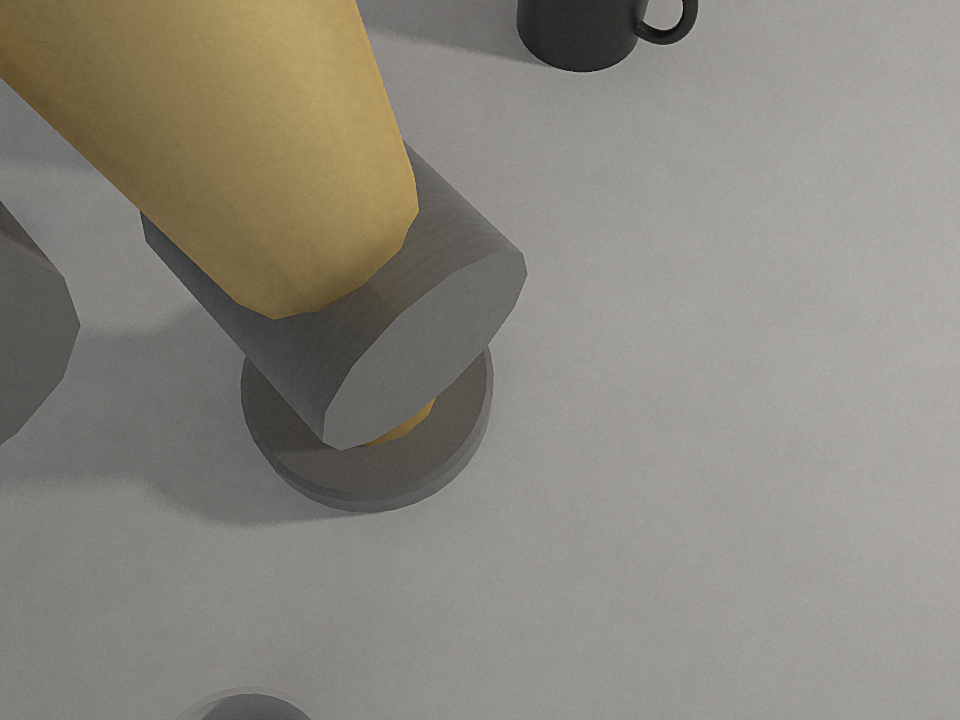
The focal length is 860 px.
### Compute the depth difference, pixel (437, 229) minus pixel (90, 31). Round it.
By about 15 cm.

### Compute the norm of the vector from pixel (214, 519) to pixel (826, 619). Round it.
Looks like 34 cm.

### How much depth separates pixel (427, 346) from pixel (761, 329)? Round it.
My estimate is 20 cm.

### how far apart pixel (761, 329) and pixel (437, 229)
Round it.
Roughly 30 cm in a straight line.

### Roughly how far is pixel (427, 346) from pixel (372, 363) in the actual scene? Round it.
Best guess: 3 cm.

